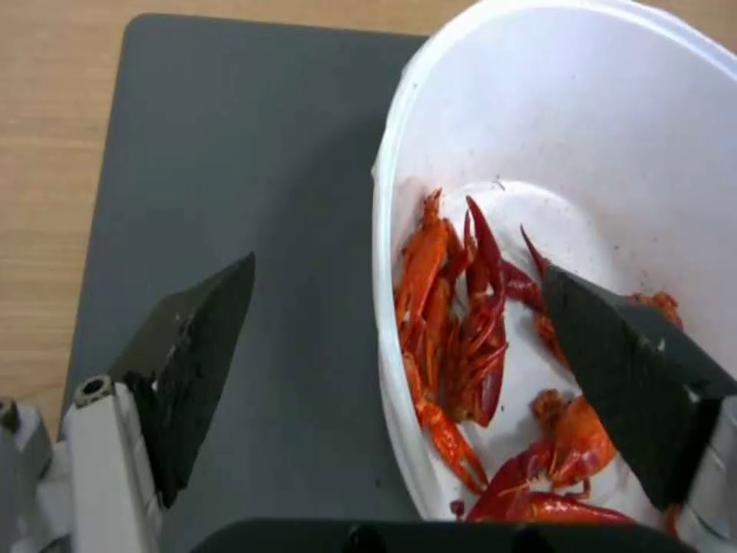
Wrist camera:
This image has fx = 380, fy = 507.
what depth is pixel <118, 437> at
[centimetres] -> approximately 6.6cm
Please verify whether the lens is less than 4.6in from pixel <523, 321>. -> nope
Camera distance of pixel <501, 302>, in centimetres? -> approximately 19.6cm
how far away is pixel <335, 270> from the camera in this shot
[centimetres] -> approximately 22.7cm
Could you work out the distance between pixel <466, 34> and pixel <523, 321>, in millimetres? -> approximately 128mm
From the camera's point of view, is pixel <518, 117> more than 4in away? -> yep
